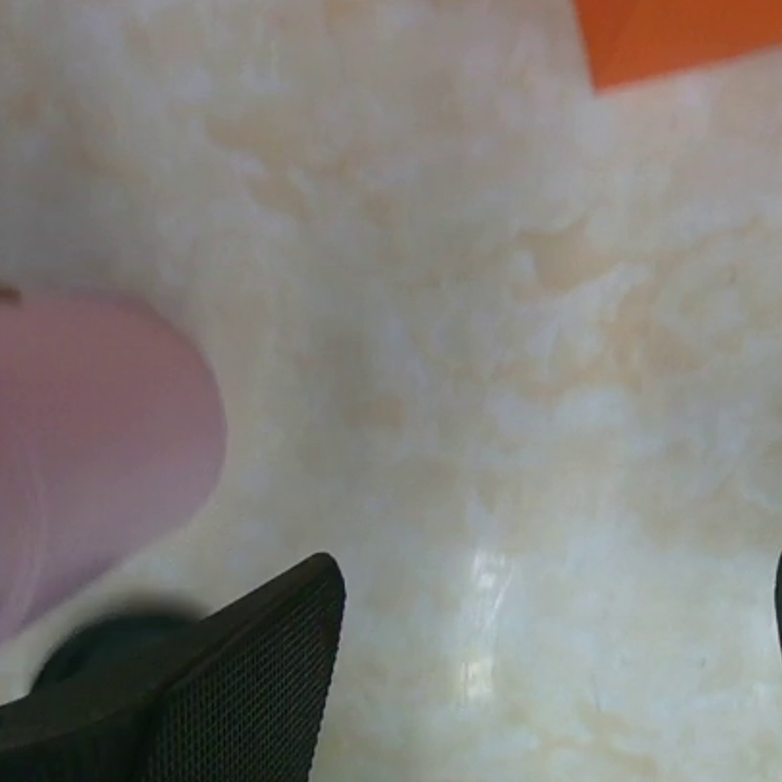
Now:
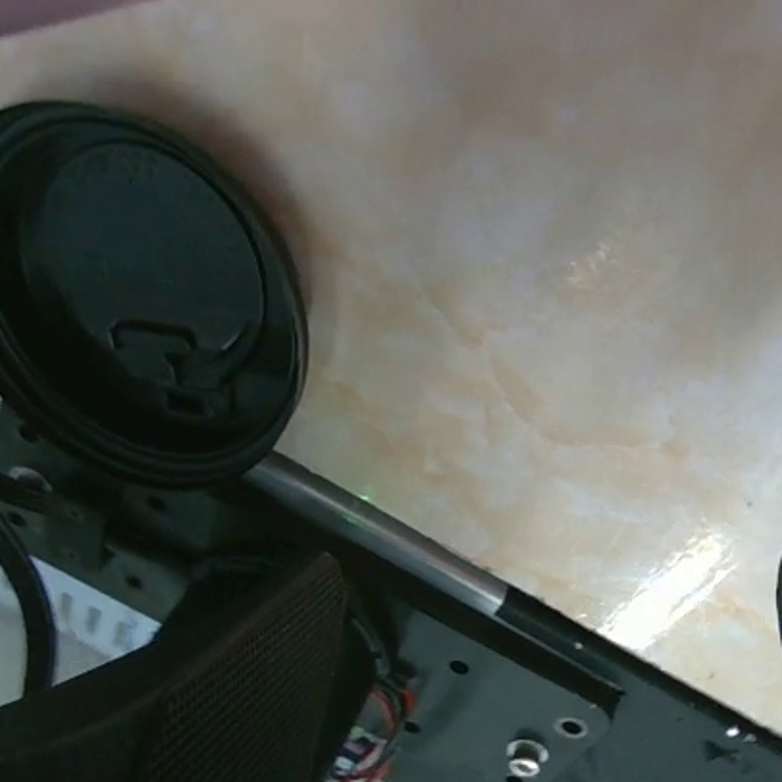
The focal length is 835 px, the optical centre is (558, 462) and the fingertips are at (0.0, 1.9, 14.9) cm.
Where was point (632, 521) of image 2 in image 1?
[469, 714]
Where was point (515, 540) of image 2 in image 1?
[413, 766]
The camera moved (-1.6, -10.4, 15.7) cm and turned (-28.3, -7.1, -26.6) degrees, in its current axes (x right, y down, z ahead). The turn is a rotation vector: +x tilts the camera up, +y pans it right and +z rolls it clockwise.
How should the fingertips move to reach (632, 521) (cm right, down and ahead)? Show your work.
Same point in image 1: (469, 714)
Lens distortion: small
Corrected for the turn = (469, 714) rotated by (28.3, 7.1, 26.6) degrees = (566, 264)
Parallax in y = 264 − 521 = -257 px
Pixels from centre = 264 − 462 = -198 px
Depth = (focal length × move down − pixels from centre × move ahead) ÷ parallax = (835 × (-10.4) − (-198) × 15.7) ÷ (-257) = (-8684 − (-3108.6)) ÷ (-257) = -5575.4 ÷ (-257) = 21.7 cm
Right of the camera = (x − centre x) × depth ÷ focal length = (632 − 558) × 21.7 ÷ 835 = 1.9 cm
Down from the camera = (y − centre y) × depth ÷ focal length = (521 − 462) × 21.7 ÷ 835 = 1.5 cm
Offset = (right, down, depth) − fingertips = (1.9, 1.5, 21.7) − (0.0, 1.9, 14.9) = (1.9, -0.4, 6.8) cm
Between the fingers? no
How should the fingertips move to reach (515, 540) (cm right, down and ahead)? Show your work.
Same point in image 1: (413, 766)
Lens distortion: small
Corrected for the turn = (413, 766) rotated by (28.3, 7.1, 26.6) degrees = (498, 284)
Parallax in y = 284 − 540 = -256 px
Pixels from centre = 284 − 462 = -178 px
Depth = (focal length × move down − pixels from centre × move ahead) ÷ parallax = (835 × (-10.4) − (-178) × 15.7) ÷ (-256) = (-8684 − (-2794.6)) ÷ (-256) = -5889.4 ÷ (-256) = 23.0 cm
Right of the camera = (x − centre x) × depth ÷ focal length = (515 − 558) × 23.0 ÷ 835 = -1.2 cm
Down from the camera = (y − centre y) × depth ÷ focal length = (540 − 462) × 23.0 ÷ 835 = 2.1 cm
Offset = (right, down, depth) − fingertips = (-1.2, 2.1, 23.0) − (0.0, 1.9, 14.9) = (-1.2, 0.2, 8.1) cm
Between the fingers? no
